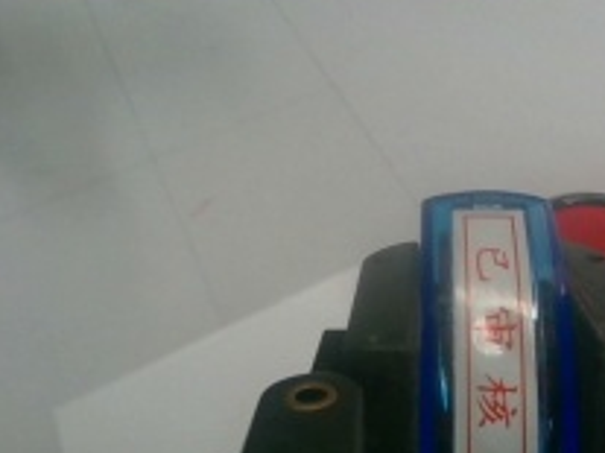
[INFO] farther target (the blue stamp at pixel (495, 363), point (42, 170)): point (42, 170)
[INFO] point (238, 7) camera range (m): 0.373
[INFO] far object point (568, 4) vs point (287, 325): point (568, 4)
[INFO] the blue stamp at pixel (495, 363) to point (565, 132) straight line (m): 0.230
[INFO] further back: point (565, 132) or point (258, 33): point (258, 33)
